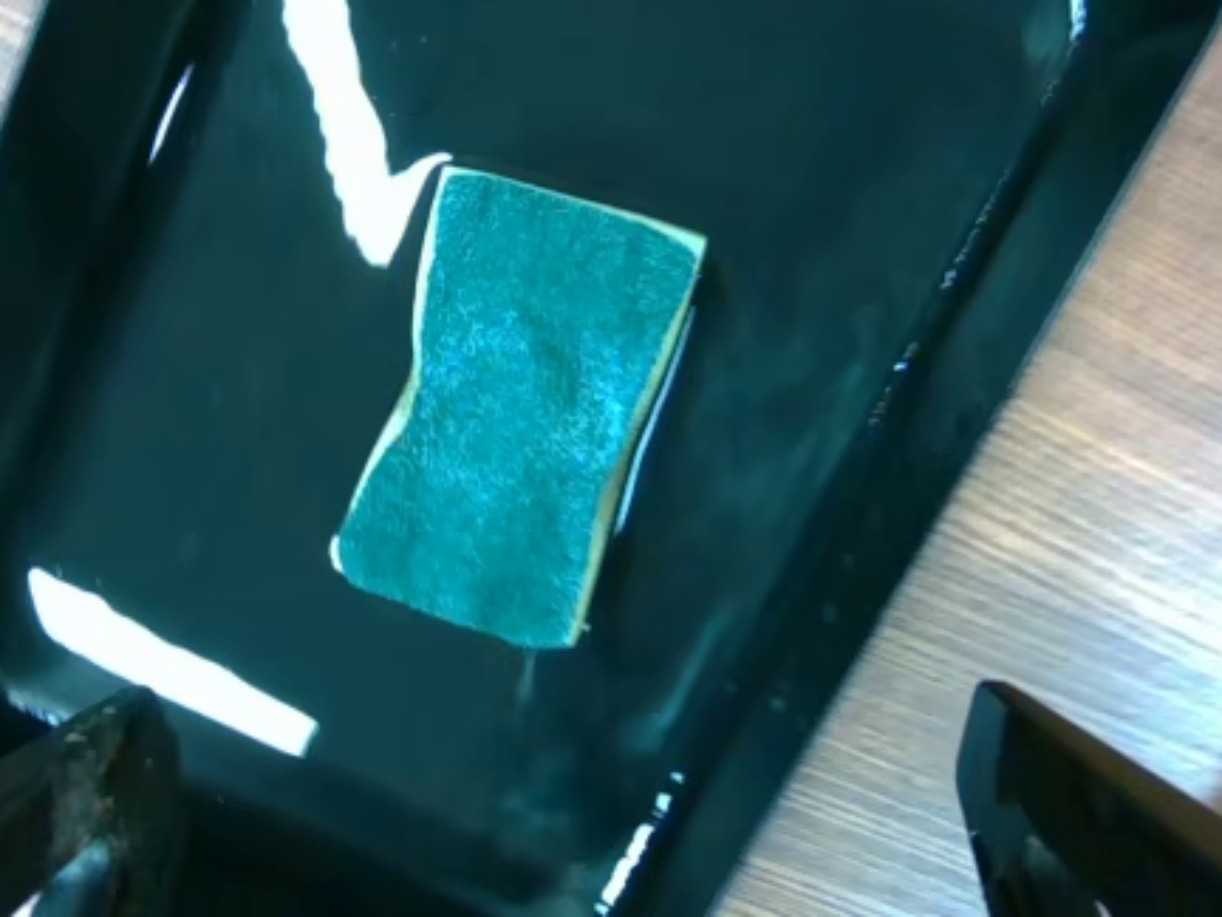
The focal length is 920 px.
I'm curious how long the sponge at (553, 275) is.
8.6 centimetres
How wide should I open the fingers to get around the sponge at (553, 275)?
4.8 centimetres
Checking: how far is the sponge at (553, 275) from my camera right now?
17.4 centimetres
